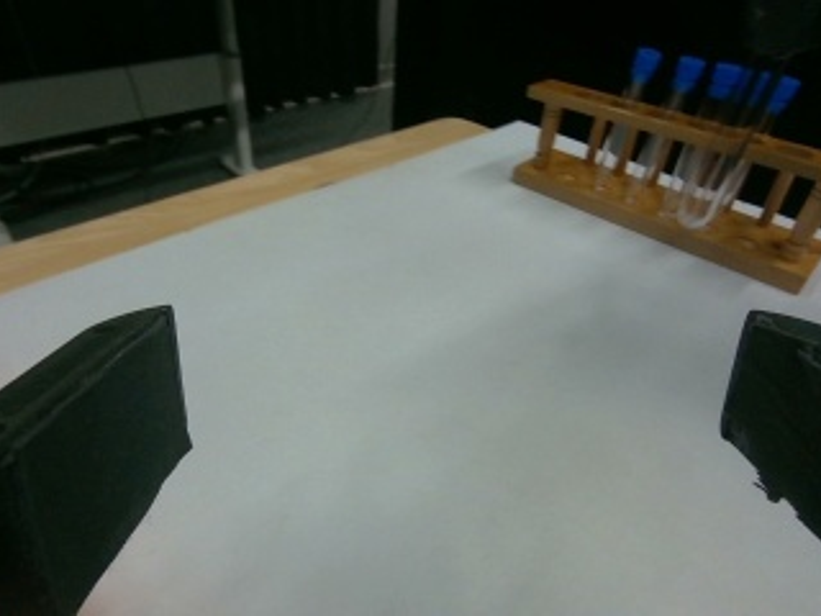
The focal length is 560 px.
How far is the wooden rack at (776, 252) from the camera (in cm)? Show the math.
Actual span ≈ 9.1 cm
Edge pixels: (671, 246), (704, 122)
Span in pixels = √((704 − 671)² + (246 − 122)²) = 128 px
Depth = focal length × actual span / span in pixels = 560 × 9.1 / 128 = 39.8 cm
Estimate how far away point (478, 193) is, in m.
0.485
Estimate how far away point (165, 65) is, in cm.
159.8
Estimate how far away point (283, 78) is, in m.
2.335
